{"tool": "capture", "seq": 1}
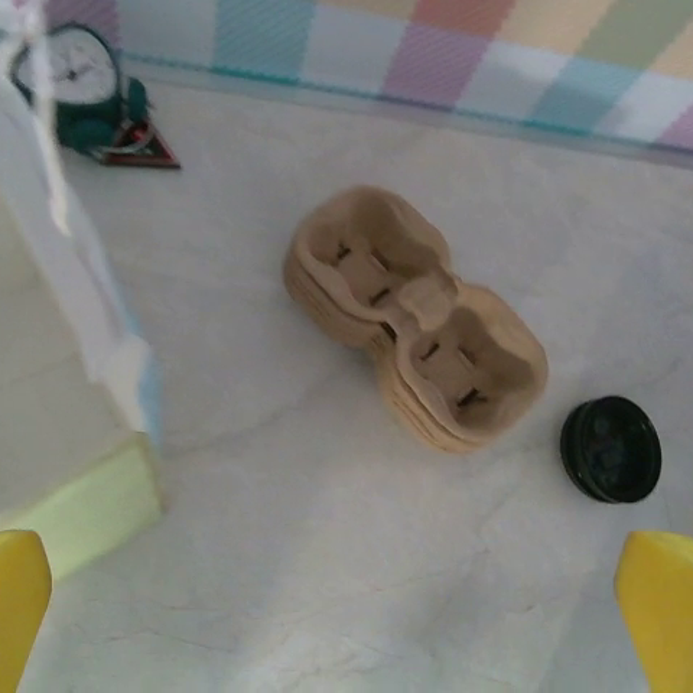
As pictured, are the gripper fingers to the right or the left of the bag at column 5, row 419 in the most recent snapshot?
right
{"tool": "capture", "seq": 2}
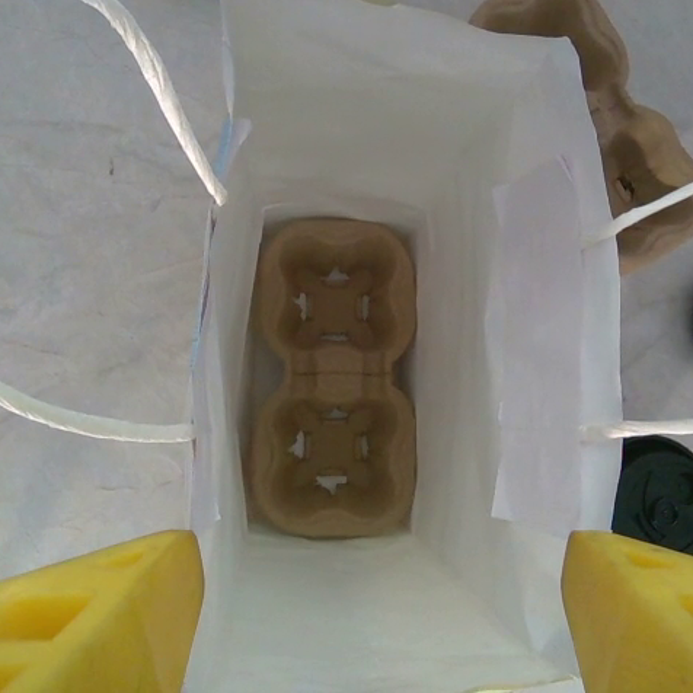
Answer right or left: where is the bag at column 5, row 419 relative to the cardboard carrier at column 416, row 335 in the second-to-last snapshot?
left
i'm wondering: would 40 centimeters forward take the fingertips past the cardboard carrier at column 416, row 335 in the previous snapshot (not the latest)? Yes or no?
yes
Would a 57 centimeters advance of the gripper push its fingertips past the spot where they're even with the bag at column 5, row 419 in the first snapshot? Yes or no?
yes
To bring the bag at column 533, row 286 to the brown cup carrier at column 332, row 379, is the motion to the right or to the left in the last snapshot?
left
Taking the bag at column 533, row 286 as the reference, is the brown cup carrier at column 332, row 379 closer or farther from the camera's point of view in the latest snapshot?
farther
